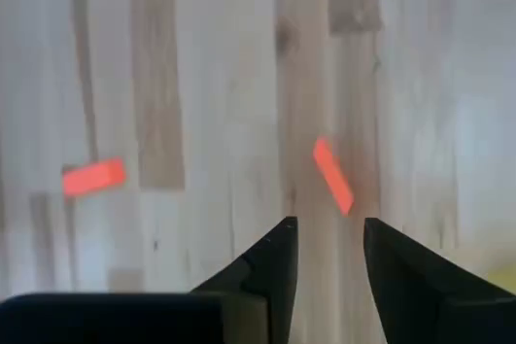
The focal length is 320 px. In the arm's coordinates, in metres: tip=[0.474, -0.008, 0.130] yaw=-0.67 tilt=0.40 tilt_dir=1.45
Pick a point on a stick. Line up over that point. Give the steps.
Stick: at (332, 175)
Where the gripper would land: (354, 197)
Offset right in the image ≈ -0.017 m
Offset up in the image ≈ 0.016 m
Image right, in the arm's axes = (cos(yaw), sin(yaw)) = (cos(-0.67), sin(-0.67)) = (0.784, -0.621)
Image up, in the arm's axes = (-sin(yaw), cos(yaw)) = (0.621, 0.784)
Move = offset right · image right + offset up · image up = -0.017 · (0.784, -0.621) + 0.016 · (0.621, 0.784) = (-0.003, 0.023) m
New position = tip + move = (0.474, -0.008) + (-0.003, 0.023) = (0.471, 0.015) m
Length of the move = √((-0.003)² + 0.023²) = 0.023 m
Already lined up (within 0.02 m)? 0.023 ≥ 0.02, so no
